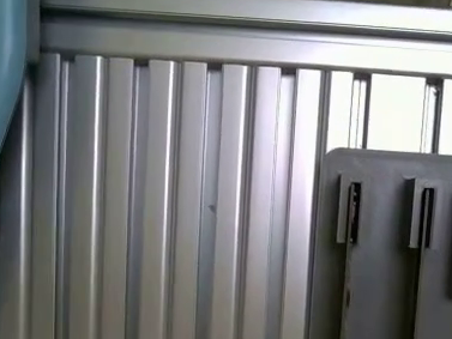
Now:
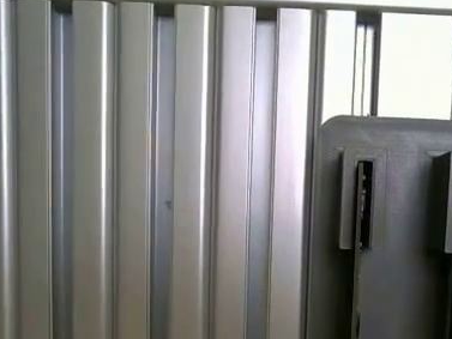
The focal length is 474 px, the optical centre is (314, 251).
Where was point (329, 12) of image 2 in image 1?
[333, 72]
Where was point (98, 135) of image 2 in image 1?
[164, 158]
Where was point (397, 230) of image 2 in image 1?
[378, 231]
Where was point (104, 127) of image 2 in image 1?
[169, 152]
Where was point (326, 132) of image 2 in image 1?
[329, 160]
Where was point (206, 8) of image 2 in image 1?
[245, 68]
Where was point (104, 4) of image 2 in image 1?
[172, 63]
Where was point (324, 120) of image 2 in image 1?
[328, 151]
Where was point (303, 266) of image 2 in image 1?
[311, 256]
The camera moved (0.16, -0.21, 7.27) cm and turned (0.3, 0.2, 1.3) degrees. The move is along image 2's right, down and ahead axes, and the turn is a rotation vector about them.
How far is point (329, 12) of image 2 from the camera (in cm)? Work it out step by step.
Same point in image 1: (333, 72)
Lens distortion: small
Corrected for the turn = (333, 72) rotated by (-0.3, -0.2, -1.3) degrees = (327, 74)
Shift in y = 74 - 12 = 62 px
Pixels from centre = 74 - 251 = -177 px
Depth = (focal length × move down - pixels from centre × move ahead) / shift = (474 × (-0.21) - (-177) × 7.27) / 62 = (-99.54 - (-1286.79)) / 62 = 1187.25 / 62 = 19.1 cm
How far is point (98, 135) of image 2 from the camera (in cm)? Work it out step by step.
Same point in image 1: (164, 158)
Lens distortion: small
Corrected for the turn = (164, 158) rotated by (-0.3, -0.2, -1.3) degrees = (160, 164)
Shift in x = 160 - 98 = 62 px
Pixels from centre = 160 - 314 = -154 px
Depth = (focal length × move right - pixels from centre × move ahead) / shift = (474 × 0.16 - (-154) × 7.27) / 62 = (75.84 - (-1119.58)) / 62 = 1195.42 / 62 = 19.3 cm
